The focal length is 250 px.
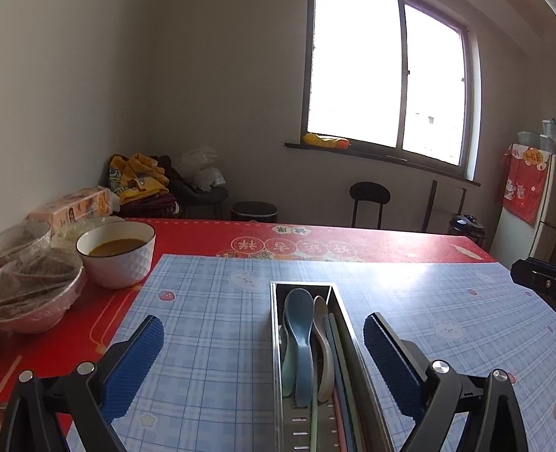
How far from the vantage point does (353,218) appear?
140.1 centimetres

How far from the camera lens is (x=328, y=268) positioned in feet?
1.57

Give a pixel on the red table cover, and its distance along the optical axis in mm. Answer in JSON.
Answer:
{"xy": [344, 238], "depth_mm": 627}

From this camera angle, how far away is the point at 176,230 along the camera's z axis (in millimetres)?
580

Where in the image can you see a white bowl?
(118, 254)

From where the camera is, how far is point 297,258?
0.50 m

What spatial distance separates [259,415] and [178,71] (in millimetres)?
1460

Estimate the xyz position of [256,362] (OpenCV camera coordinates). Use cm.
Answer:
(-2.3, 15.4, 25.2)

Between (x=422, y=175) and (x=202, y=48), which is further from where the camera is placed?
(x=422, y=175)

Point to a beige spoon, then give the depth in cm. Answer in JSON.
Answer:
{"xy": [322, 339], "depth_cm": 26.5}

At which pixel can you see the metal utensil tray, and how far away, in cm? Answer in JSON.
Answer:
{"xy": [344, 322], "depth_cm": 27.8}

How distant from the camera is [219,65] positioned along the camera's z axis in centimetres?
111.0

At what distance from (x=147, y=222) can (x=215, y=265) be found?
30.2 cm

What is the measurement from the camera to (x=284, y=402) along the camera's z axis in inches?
8.03

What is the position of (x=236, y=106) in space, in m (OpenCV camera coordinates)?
(-0.212, -0.637, 1.199)

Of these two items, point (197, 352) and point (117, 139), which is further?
point (117, 139)

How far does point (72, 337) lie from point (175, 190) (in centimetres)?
81.9

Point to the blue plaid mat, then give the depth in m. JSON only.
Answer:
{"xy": [203, 319], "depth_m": 0.309}

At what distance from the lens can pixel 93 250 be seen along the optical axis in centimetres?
36.4

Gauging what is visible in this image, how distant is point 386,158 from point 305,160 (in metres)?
0.50

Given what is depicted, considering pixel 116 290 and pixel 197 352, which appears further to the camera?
pixel 116 290

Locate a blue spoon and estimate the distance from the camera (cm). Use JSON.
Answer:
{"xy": [299, 339], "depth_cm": 25.4}

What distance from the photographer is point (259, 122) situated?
1241 millimetres
